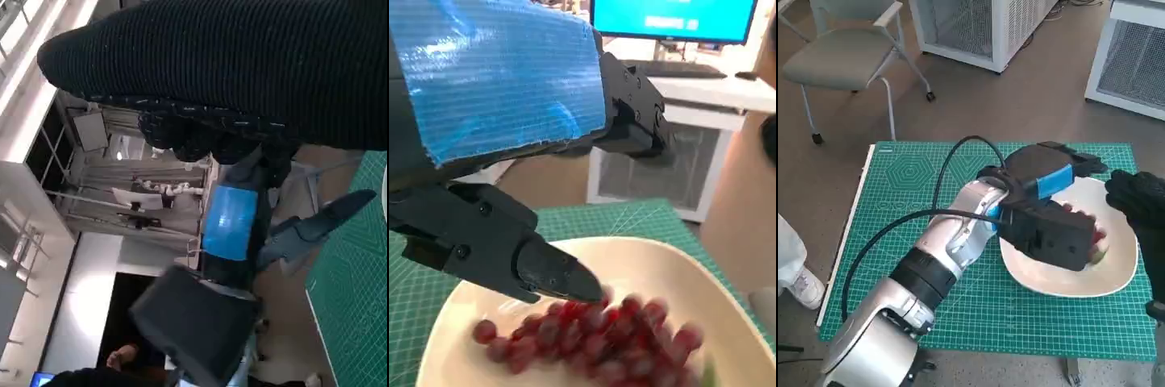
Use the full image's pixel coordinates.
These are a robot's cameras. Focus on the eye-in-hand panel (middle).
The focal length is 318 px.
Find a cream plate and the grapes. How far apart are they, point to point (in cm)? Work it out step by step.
Cream plate: at (730, 307), depth ≈ 26.0 cm
Grapes: at (593, 338), depth ≈ 22.0 cm
Difference in the image plane ≈ 11.2 cm
Depth difference = 26.0 - 22.0 = 4.0 cm
Total distance = √(difference in the image plane² + depth difference²) = √(11.2² + 4.0²) = 11.9 cm
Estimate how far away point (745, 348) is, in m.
0.24
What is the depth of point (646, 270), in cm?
30.8
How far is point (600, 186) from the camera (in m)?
1.67
